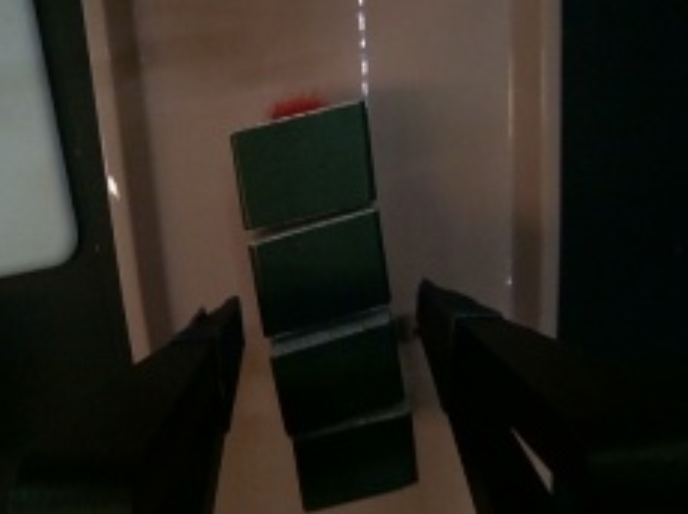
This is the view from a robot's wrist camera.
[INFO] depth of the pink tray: 17.0 centimetres
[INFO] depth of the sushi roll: 14.5 centimetres
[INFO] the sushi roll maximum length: 3.9 centimetres
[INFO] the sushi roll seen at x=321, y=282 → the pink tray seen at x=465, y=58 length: 8.4 centimetres
